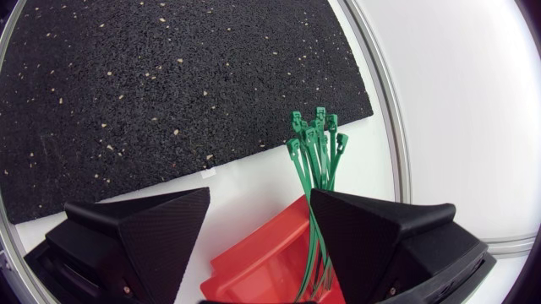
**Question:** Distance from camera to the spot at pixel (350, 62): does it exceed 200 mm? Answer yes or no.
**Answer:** Yes

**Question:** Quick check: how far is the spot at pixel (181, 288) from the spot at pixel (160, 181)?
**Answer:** 123 mm or so.

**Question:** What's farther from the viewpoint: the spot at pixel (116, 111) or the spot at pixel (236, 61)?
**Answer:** The more distant is the spot at pixel (236, 61).

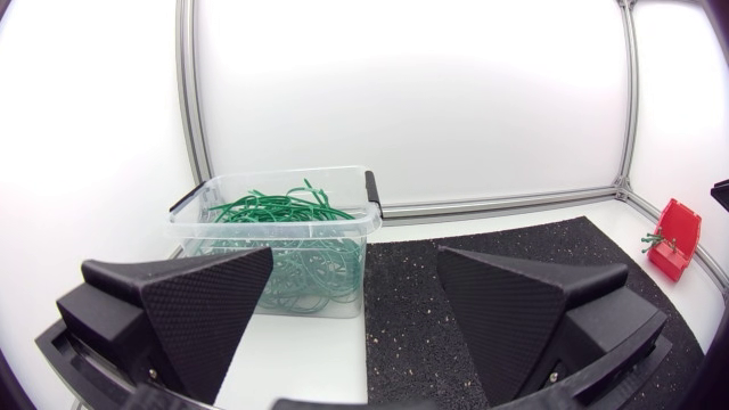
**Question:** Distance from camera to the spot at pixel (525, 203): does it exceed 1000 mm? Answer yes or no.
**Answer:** No

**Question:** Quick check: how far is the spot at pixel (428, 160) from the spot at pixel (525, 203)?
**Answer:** 295 mm or so.

